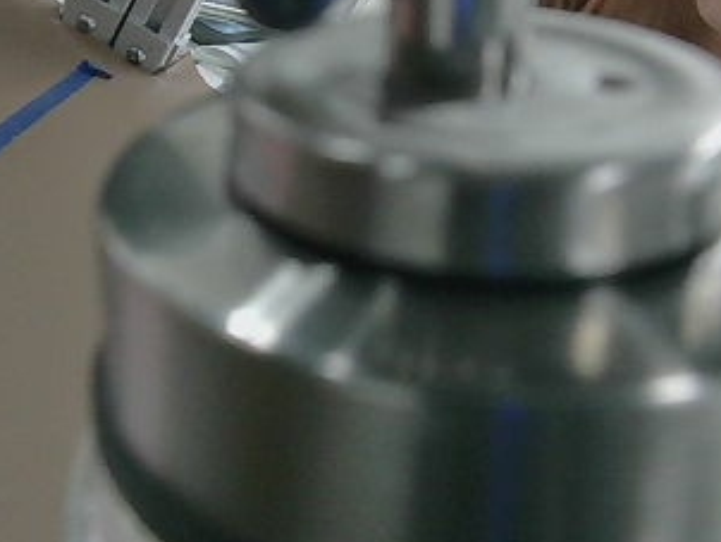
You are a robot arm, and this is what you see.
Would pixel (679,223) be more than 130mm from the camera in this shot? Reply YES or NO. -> YES
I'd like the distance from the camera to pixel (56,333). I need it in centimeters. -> 39.9cm
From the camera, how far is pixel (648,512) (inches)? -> 9.0in
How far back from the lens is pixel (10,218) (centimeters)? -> 43.9cm
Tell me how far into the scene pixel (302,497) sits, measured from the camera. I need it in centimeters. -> 21.1cm
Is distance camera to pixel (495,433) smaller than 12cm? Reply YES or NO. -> NO
